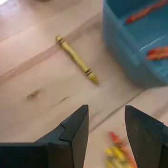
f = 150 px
How far the fingers are from the lone yellow crayon at x=76, y=59, in meters? Reply in plain English. Answer: The lone yellow crayon at x=76, y=59 is 0.127 m away.
